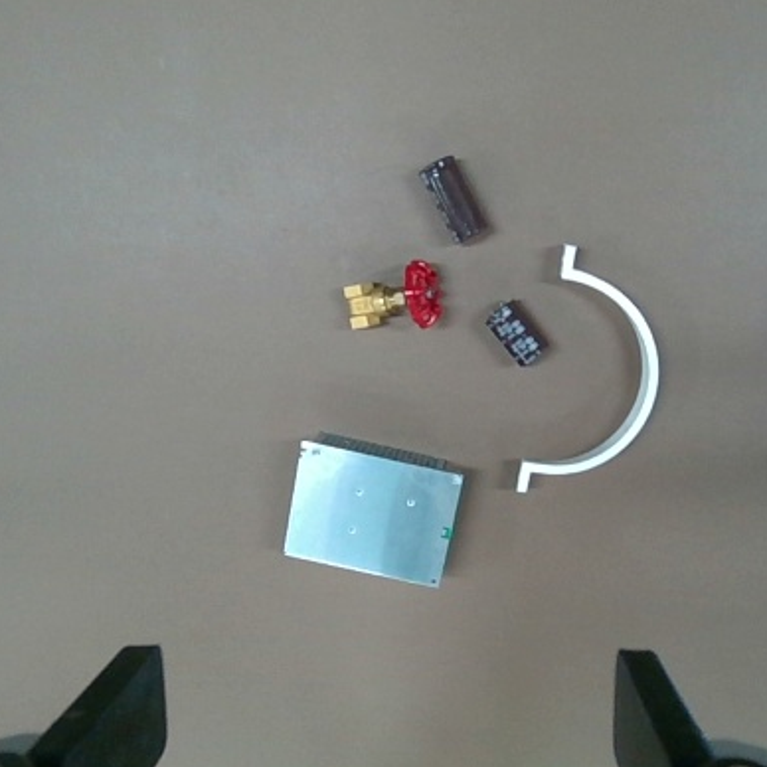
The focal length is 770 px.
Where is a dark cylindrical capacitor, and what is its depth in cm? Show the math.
Pixel: (445, 184)
Edges: (435, 161), (472, 235)
Size in the image = sqrt((472 - 435)^2 + (235 - 161)^2) = 83 px
Actual size: about 6.2 cm
Distance from the camera = focal length * actual size / size in the image = 770 * 6.2 / 83 = 57.5 cm
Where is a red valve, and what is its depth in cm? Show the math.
Pixel: (420, 275)
Edges: (418, 259), (426, 326)
Size in the image = sqrt((426 - 418)^2 + (326 - 259)^2) = 67 px
Actual size: about 5.1 cm
Distance from the camera = focal length * actual size / size in the image = 770 * 5.1 / 67 = 58.6 cm
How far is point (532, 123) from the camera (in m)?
0.585
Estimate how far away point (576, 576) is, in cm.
65.2
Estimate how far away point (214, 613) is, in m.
0.677
